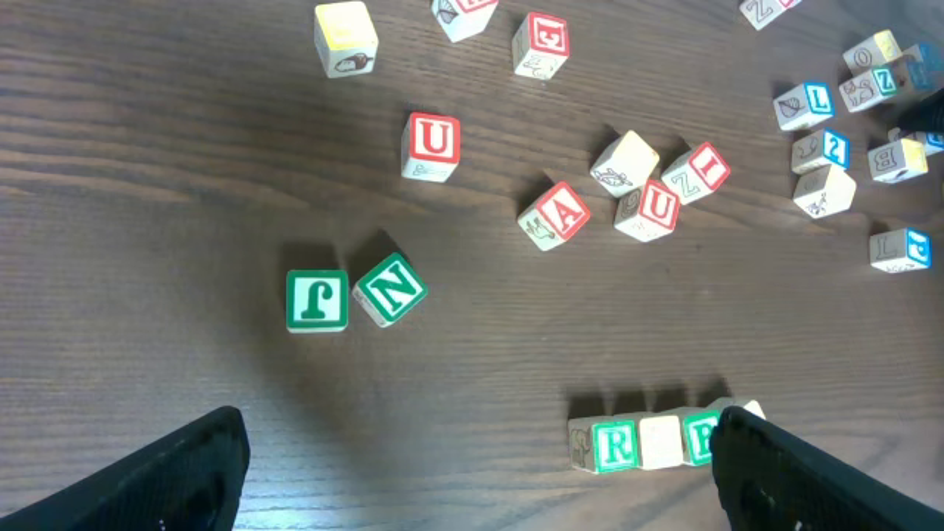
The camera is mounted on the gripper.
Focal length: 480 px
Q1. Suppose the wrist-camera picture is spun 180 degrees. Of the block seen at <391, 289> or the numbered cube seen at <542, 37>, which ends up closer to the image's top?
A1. The block

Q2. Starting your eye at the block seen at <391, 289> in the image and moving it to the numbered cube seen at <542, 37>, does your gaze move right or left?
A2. Right

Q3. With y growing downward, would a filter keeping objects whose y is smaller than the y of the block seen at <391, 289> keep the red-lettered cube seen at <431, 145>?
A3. Yes

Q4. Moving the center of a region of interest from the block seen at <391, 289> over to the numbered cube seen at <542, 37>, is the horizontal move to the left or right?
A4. Right

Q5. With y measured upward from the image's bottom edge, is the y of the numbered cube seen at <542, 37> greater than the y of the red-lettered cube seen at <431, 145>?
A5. Yes

